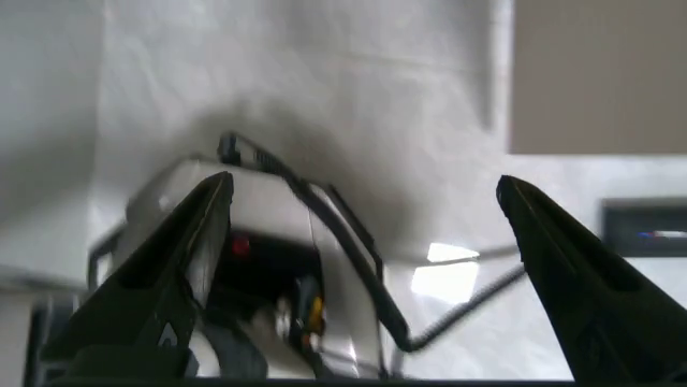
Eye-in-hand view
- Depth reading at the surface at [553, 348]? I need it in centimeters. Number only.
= 76.0
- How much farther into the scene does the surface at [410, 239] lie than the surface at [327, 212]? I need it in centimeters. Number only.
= 24.1
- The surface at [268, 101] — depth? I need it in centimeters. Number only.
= 80.1
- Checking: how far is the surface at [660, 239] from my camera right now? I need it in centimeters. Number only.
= 65.8
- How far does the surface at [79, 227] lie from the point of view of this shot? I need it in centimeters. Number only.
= 85.2
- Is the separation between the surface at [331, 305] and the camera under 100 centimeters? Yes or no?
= yes
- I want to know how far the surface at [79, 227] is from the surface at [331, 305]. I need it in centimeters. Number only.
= 70.3
